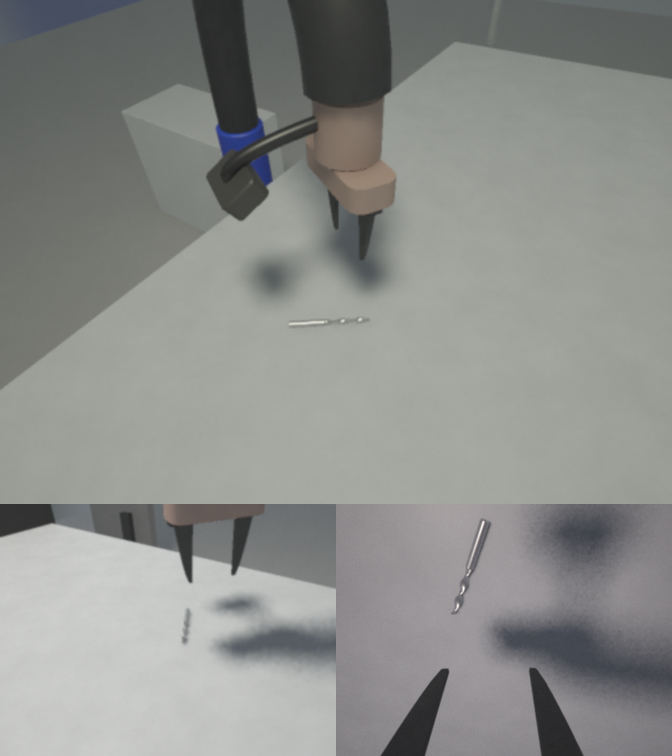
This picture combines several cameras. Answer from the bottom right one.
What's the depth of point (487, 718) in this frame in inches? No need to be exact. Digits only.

12

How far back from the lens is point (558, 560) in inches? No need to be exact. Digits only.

7

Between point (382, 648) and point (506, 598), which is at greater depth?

point (382, 648)

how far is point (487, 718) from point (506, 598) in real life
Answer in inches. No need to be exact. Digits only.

9

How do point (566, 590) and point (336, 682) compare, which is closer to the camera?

point (566, 590)

